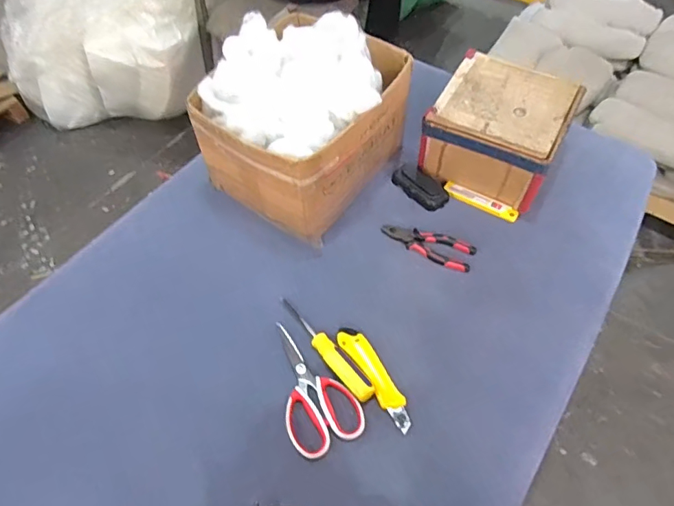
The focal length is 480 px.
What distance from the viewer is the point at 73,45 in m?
1.753

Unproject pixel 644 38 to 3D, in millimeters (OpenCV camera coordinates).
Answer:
(1276, -889, 2000)

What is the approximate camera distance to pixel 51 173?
1863 millimetres

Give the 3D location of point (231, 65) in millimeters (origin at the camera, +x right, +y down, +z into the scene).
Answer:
(-166, -294, 754)

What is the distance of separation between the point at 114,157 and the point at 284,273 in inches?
59.19

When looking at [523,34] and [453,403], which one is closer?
[453,403]

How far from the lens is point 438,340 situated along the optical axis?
28.02 inches

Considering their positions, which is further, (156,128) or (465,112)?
(156,128)

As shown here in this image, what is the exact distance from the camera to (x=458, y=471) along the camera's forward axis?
0.617 meters

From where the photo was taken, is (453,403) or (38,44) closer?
(453,403)

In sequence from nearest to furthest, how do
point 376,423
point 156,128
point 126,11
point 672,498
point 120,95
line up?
point 376,423, point 672,498, point 126,11, point 120,95, point 156,128

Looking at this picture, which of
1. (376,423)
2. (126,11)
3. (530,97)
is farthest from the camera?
(126,11)

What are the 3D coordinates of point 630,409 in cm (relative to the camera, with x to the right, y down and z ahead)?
(83.0, 44.2, 136.3)

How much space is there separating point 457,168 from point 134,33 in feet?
4.522

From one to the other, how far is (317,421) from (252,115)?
0.456 meters

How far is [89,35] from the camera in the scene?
169.8 cm

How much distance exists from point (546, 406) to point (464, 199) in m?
0.372

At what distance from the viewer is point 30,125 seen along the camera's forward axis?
6.729ft

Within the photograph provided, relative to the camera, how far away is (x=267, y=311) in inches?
29.30

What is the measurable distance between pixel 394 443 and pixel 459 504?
0.105m

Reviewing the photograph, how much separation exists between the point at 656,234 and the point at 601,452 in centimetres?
83.5

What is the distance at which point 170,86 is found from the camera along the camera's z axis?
175.9 centimetres

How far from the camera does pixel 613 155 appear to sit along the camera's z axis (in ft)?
2.963
